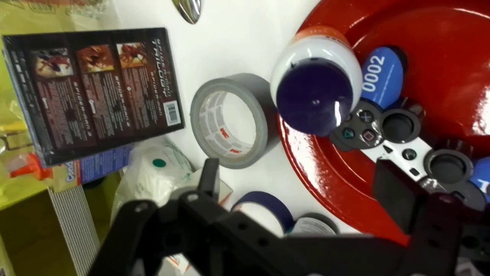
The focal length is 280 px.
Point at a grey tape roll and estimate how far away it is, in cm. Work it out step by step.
Position in the image: (237, 153)
Endpoints: (224, 77), (244, 167)
Size in pixels = √((244 - 224)² + (167 - 77)²) = 92 px
Real size ≈ 9.9 cm
Depth = focal length × real size / size in pixels = 280 × 9.9 / 92 = 30.1 cm
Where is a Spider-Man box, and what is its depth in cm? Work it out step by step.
Position in the image: (94, 81)
Endpoints: (83, 32), (106, 149)
Size in pixels = √((106 - 83)² + (149 - 32)²) = 119 px
Real size ≈ 13.7 cm
Depth = focal length × real size / size in pixels = 280 × 13.7 / 119 = 32.2 cm
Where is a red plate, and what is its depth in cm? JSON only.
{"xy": [438, 29], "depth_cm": 22.4}
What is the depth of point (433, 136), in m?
0.231
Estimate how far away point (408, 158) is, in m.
0.232
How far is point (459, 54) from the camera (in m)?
0.223
